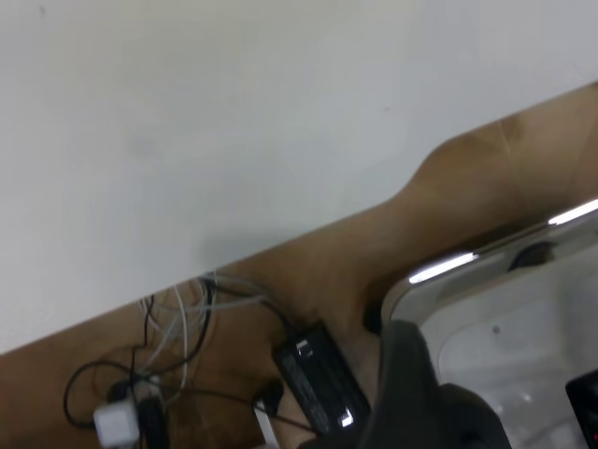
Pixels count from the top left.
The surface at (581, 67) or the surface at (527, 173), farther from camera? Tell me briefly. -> Probably the surface at (527, 173).
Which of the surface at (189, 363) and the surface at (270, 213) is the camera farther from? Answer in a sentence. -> The surface at (189, 363) is the more distant one.
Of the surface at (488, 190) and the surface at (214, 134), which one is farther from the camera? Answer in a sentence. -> It would be the surface at (488, 190).
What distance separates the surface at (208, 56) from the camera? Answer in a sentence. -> I'd estimate 39.5 cm.
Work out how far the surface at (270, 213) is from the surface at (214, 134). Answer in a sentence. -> The distance is about 6.7 cm.
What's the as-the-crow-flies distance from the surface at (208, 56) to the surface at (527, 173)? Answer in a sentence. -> That's roughly 102.8 cm.
